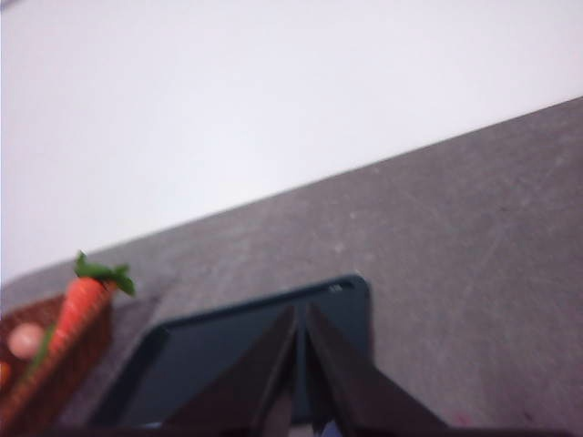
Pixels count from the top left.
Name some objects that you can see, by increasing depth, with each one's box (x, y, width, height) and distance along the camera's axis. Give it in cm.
- brown basket: [0, 286, 115, 151], 37.1 cm
- dark gray tray: [91, 275, 281, 151], 42.0 cm
- orange toy carrot: [48, 252, 87, 101], 49.0 cm
- pink round object: [7, 323, 37, 37], 50.8 cm

